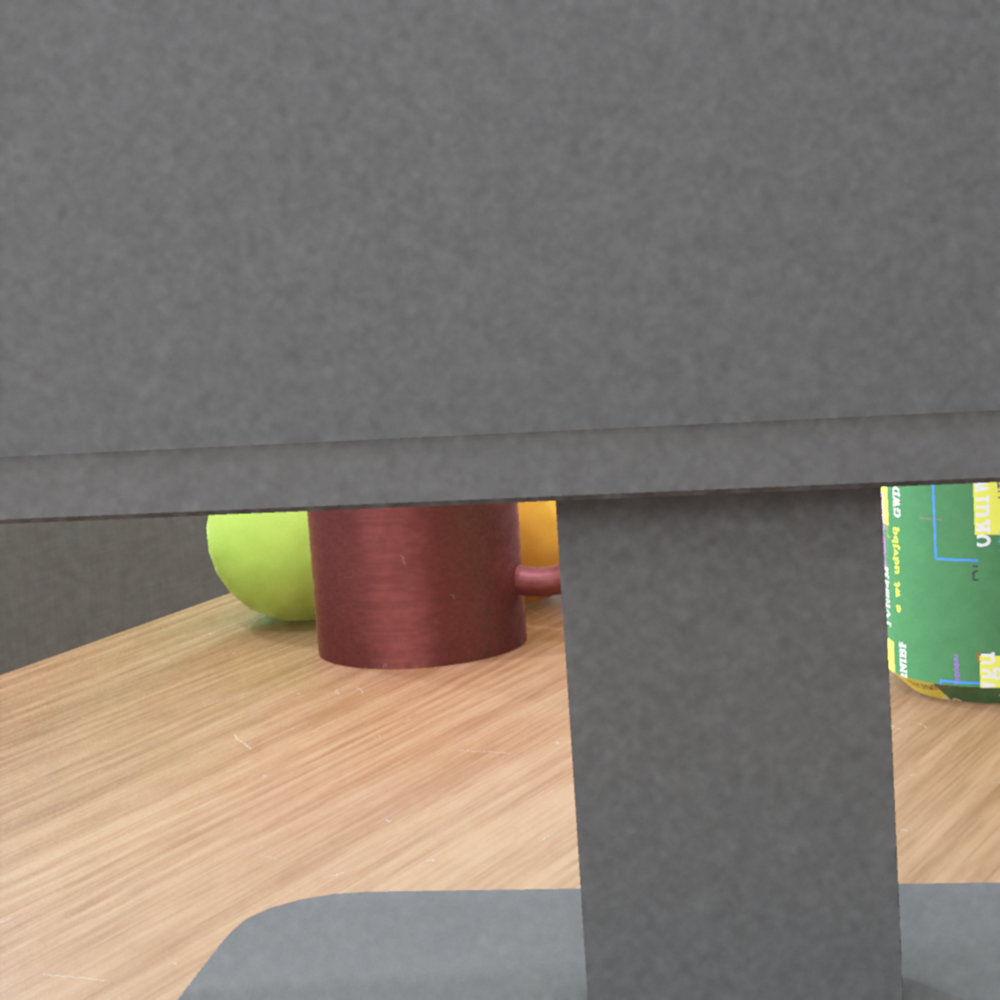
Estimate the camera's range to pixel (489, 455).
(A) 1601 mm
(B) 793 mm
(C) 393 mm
(C)
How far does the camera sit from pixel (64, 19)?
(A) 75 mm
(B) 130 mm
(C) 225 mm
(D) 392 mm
(D)
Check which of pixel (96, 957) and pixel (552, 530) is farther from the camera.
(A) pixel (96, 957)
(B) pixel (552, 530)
(B)
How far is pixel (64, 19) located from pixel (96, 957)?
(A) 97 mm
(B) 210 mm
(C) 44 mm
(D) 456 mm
(B)
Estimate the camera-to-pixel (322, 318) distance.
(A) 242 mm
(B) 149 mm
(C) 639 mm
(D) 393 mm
(D)
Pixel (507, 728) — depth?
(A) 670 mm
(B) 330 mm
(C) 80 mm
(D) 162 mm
(A)
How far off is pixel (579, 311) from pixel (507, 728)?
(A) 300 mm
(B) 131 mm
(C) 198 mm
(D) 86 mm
(A)
